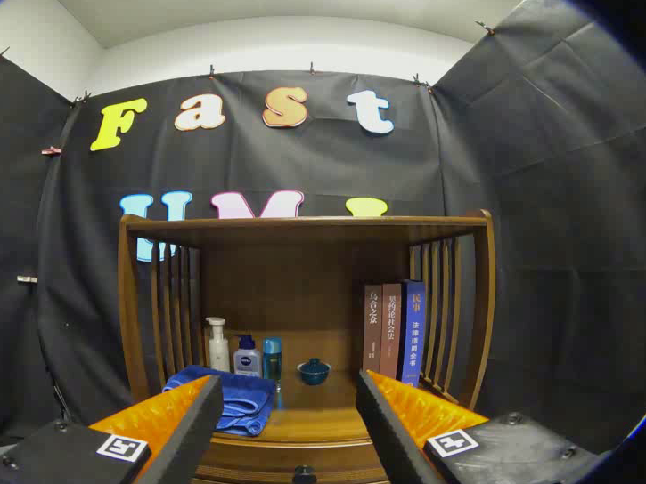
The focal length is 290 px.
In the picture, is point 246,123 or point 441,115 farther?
point 441,115

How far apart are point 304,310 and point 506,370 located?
0.82 m

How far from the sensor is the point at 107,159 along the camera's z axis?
3.358 feet

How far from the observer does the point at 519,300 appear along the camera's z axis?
2.771ft

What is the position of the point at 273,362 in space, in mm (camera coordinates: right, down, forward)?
(-97, 284, 545)

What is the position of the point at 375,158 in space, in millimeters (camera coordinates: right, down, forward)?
(241, -424, 1241)

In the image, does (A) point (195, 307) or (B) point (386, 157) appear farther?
(B) point (386, 157)

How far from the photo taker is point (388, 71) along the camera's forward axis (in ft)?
5.00

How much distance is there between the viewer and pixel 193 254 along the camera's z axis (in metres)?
0.68

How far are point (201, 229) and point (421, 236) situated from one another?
38.7 centimetres

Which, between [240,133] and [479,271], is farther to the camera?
[240,133]

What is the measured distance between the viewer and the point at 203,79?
127.6 cm

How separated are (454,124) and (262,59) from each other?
119.7 cm

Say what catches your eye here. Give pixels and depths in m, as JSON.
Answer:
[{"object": "tabletop", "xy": [316, 426], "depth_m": 0.393}, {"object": "blue towel", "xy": [236, 399], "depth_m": 0.384}, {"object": "wooden cabinet", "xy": [303, 350], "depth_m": 0.682}, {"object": "closed drawer", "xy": [290, 462], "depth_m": 0.315}]

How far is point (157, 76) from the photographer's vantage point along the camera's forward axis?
128.1 cm

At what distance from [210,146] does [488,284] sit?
3.933 feet

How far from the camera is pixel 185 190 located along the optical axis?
1080mm

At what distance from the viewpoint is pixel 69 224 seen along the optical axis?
0.90 metres
